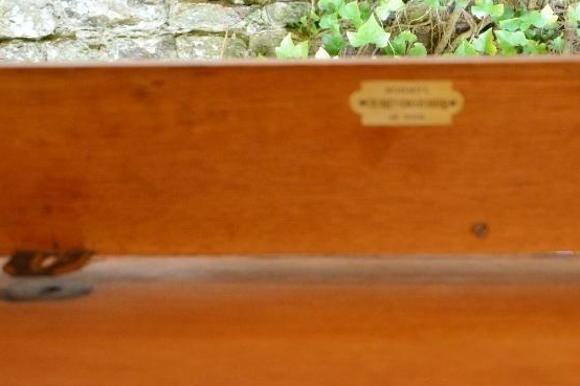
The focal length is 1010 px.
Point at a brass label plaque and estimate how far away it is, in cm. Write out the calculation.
Position in the image: (406, 103)
Endpoints: (350, 104), (465, 103)
Span in pixels = √((465 − 350)² + (104 − 103)²) = 115 px
Physical span ≈ 8.4 cm
Depth = focal length × physical span / span in pixels = 1010 × 8.4 / 115 = 73.8 cm
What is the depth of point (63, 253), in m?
0.757
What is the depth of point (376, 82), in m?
0.729
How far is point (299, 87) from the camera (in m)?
0.729
